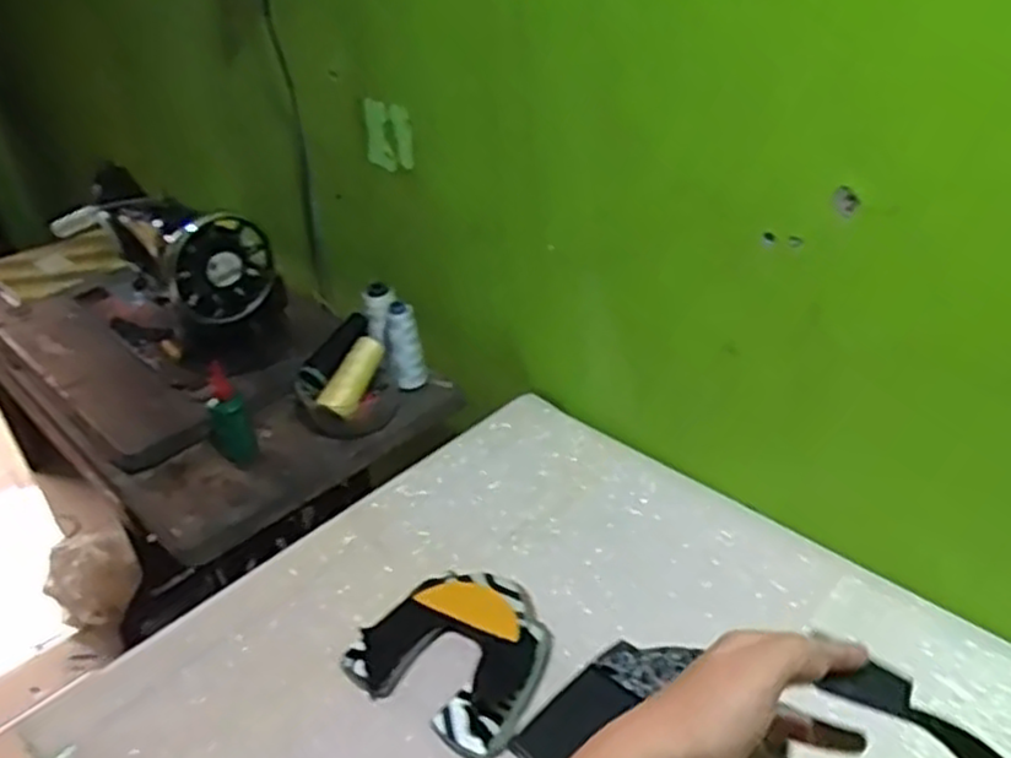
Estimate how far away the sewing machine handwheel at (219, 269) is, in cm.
106.8
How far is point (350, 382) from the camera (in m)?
1.02
